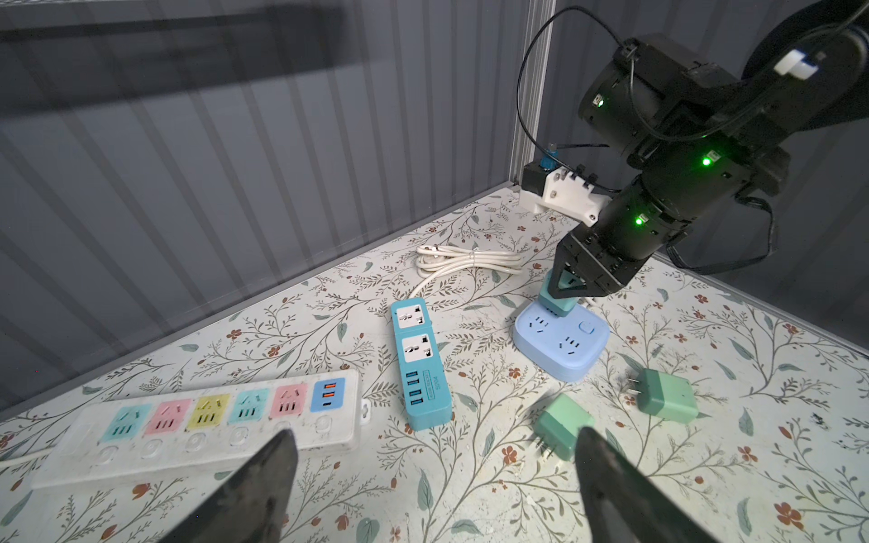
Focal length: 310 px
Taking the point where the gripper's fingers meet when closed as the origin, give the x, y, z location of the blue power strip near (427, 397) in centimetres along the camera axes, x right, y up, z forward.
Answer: (-0.8, -7.5, 23.2)
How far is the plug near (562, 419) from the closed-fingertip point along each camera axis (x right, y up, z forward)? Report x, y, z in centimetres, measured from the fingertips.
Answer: (12.9, -8.8, 21.2)
